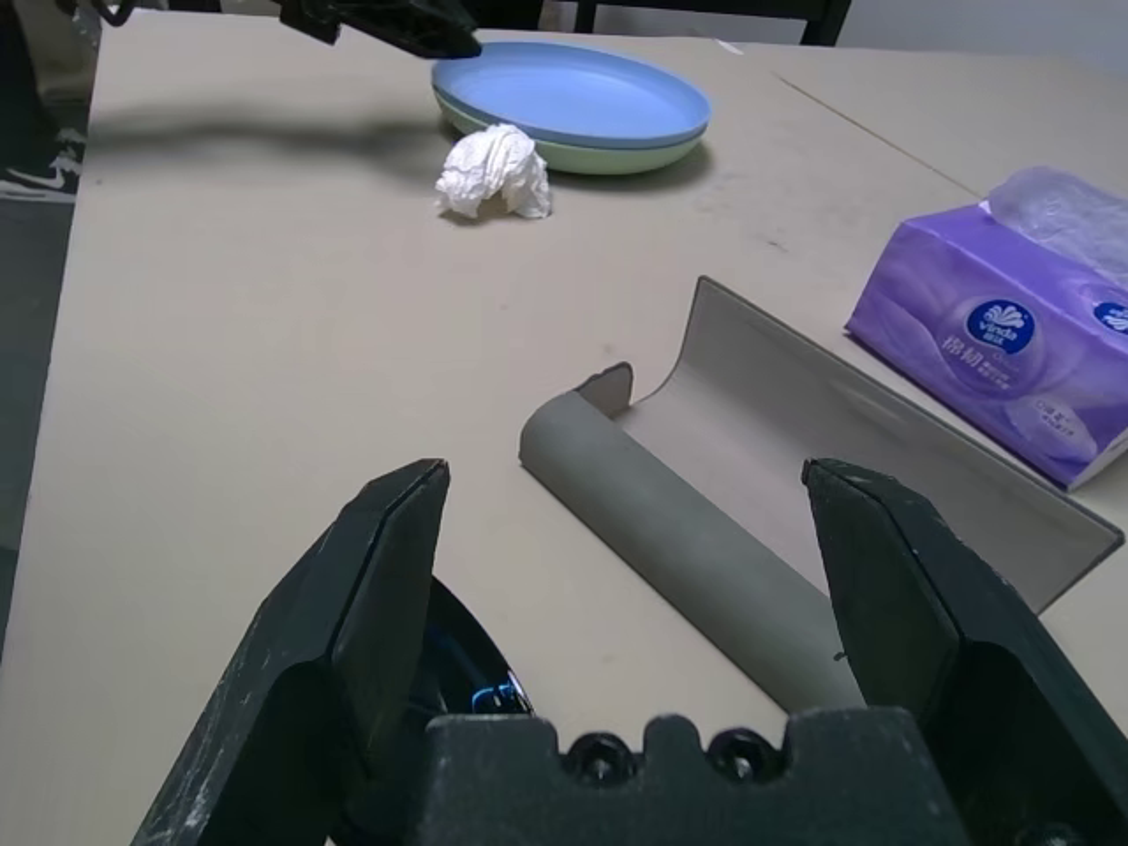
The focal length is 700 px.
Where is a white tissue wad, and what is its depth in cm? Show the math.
Position in the image: (496, 159)
Edges: (443, 171), (545, 171)
Size in pixels = 545 - 443 = 102 px
Actual size ≈ 5.7 cm
Distance = focal length × actual size / size in pixels = 700 × 5.7 / 102 = 39.1 cm
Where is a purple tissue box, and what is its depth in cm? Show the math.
Position in the image: (1005, 326)
Edges: (958, 413), (1067, 259)
Size in pixels = √((1067 - 958)² + (413 - 259)²) = 189 px
Actual size ≈ 7.5 cm
Distance = focal length × actual size / size in pixels = 700 × 7.5 / 189 = 27.8 cm
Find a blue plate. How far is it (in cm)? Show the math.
Position in the image: (570, 96)
Edges: (432, 72), (708, 118)
Size in pixels = √((708 - 432)² + (118 - 72)²) = 280 px
Actual size ≈ 18.7 cm
Distance = focal length × actual size / size in pixels = 700 × 18.7 / 280 = 46.8 cm
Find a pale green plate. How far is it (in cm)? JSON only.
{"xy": [573, 159], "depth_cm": 41.0}
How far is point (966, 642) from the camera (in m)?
0.07
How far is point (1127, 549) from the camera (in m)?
0.26
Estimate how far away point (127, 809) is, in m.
0.15
